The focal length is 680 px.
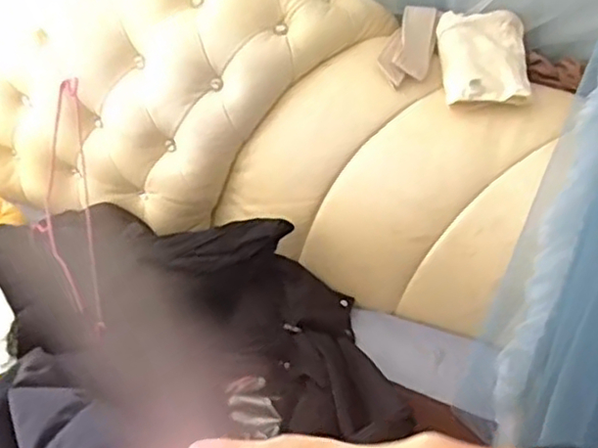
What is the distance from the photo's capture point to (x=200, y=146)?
107.0 centimetres

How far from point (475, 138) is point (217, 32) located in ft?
1.31

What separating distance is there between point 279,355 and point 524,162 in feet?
1.54

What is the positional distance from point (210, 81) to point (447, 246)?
427mm

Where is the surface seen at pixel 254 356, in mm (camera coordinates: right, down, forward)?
(-64, 196, 1001)

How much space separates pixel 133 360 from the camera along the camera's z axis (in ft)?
3.18

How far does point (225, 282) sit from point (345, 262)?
190 millimetres

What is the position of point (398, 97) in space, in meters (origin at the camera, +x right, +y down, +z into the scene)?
(0.148, -0.184, 1.003)

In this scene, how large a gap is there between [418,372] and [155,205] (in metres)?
0.51

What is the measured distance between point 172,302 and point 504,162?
52.0 centimetres

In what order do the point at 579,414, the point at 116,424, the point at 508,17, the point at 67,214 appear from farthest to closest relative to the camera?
the point at 67,214
the point at 508,17
the point at 116,424
the point at 579,414

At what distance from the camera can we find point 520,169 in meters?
1.00

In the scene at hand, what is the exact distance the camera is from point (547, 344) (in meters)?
0.85

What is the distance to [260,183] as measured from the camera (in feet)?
3.56

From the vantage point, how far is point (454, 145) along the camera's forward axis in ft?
3.16

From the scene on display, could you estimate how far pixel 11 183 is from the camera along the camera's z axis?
50.15 inches

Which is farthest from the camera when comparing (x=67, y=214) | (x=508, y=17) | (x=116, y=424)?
(x=67, y=214)

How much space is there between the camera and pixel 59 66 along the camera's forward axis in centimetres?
107.9

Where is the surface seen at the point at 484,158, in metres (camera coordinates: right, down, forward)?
(0.270, -0.094, 0.972)

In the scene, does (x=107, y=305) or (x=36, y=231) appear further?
(x=36, y=231)

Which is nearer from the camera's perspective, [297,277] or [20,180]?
[297,277]

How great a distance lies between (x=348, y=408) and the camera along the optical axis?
3.103ft
